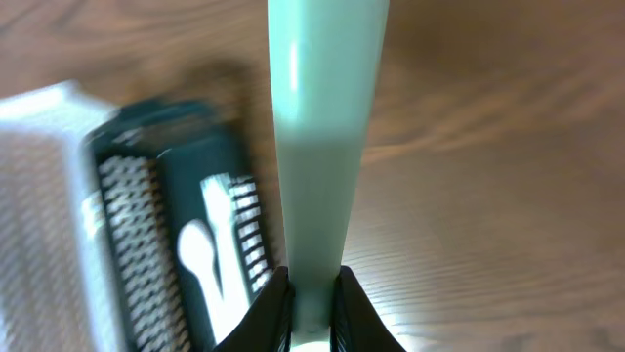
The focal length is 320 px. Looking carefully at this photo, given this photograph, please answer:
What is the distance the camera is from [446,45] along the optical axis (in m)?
0.296

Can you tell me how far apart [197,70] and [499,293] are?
0.377 m

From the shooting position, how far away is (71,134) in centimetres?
38.2

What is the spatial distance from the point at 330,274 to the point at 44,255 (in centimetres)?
46.1

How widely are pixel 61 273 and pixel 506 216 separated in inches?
19.77

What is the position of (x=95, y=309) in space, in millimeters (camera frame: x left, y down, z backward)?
(257, 162, -376)

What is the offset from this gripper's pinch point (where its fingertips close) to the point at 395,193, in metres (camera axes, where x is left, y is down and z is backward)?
(-0.083, -0.017, -0.211)

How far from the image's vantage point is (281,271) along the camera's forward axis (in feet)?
0.296

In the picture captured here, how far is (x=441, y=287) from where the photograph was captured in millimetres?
298

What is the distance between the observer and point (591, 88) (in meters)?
0.272

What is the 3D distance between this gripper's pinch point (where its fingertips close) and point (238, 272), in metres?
0.255

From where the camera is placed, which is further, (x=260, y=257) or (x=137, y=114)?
(x=260, y=257)

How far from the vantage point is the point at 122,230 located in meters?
0.296

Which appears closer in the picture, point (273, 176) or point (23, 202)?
point (273, 176)

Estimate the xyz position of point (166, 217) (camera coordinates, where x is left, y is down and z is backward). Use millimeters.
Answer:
(157, 47, -347)

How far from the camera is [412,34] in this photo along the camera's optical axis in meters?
0.302

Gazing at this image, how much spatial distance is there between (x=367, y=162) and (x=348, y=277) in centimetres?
23.3

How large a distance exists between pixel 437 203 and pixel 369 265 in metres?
0.088

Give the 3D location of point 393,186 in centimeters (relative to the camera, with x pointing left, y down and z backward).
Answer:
(-8.1, 1.1, -30.7)

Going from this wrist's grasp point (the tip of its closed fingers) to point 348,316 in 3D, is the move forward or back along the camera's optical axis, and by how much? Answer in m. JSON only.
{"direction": "back", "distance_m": 0.029}

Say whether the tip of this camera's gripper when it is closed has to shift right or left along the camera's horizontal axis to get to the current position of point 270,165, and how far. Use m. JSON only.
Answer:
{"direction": "left", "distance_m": 0.041}

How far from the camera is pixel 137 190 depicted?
321mm

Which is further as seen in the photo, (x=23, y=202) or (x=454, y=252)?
(x=23, y=202)

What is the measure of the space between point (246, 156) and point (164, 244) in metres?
0.129

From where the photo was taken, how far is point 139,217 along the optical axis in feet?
1.037
